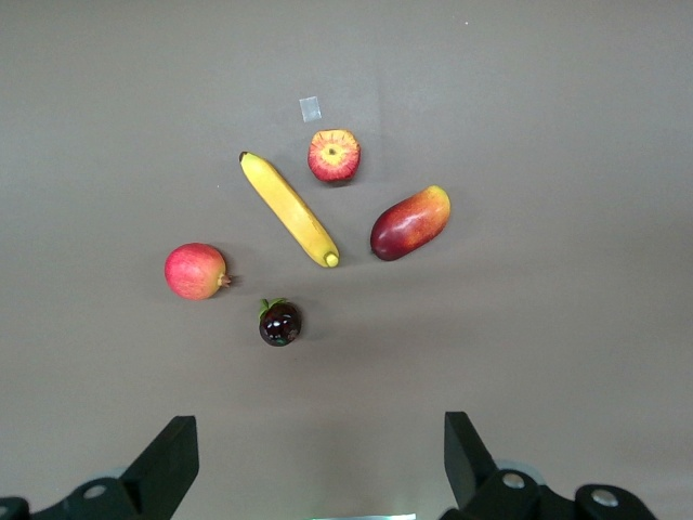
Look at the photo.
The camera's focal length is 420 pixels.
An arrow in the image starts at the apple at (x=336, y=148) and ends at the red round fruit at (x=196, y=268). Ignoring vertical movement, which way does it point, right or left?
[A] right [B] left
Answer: B
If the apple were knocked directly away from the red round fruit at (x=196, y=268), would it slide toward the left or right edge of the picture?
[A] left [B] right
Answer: B
